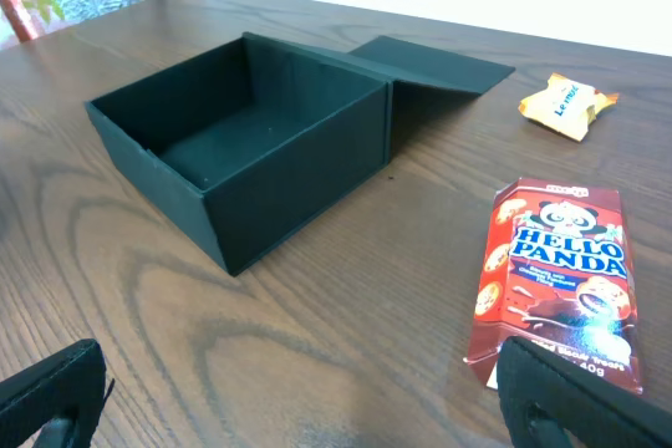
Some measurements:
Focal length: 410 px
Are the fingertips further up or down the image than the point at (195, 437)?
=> up
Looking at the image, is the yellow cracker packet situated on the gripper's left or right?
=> right
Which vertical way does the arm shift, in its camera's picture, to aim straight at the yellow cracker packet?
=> up
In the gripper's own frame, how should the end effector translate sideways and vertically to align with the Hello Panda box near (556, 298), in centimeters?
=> 13.5 to the right, 5.0 down
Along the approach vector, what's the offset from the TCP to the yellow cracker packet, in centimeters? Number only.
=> 30.7
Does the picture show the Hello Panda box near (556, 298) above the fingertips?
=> yes
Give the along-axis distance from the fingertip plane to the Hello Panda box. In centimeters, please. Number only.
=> 10.1
